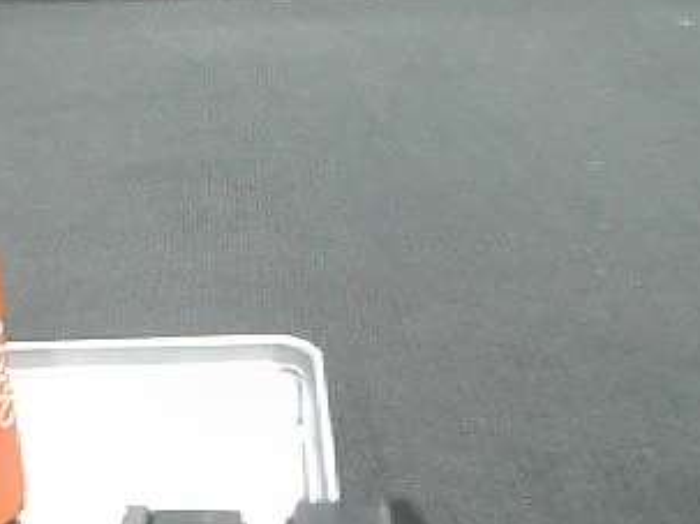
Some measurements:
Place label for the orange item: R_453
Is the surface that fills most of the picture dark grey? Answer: Yes, it is.
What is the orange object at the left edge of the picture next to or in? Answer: The orange object is at the tray, on the left side of the picture.
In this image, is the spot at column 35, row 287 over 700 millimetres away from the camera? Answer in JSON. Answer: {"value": false}
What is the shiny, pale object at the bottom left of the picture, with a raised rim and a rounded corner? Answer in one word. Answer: Tray
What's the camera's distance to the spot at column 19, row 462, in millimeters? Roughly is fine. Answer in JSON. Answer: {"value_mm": 335}
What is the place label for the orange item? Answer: R_453
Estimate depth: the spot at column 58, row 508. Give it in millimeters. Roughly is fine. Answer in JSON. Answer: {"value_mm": 338}
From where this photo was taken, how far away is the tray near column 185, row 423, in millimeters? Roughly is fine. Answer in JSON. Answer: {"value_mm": 383}
